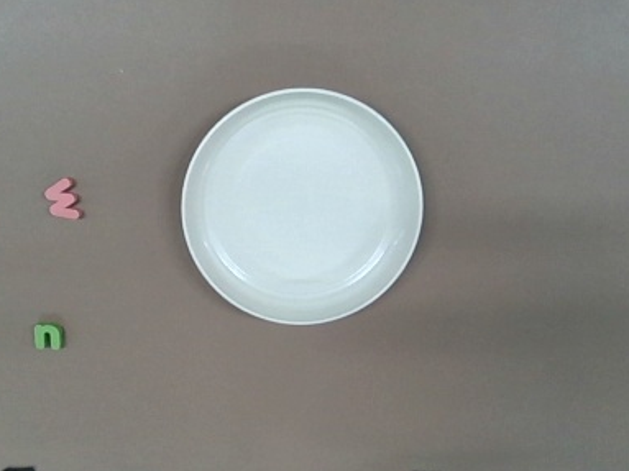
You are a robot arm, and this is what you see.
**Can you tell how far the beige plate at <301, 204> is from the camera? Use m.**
0.544 m

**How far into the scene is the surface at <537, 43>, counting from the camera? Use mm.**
528 mm

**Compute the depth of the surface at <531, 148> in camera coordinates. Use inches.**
21.6 in

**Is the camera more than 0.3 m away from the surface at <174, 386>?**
Yes

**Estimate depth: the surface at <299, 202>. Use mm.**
543 mm

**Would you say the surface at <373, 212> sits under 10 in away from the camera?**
No

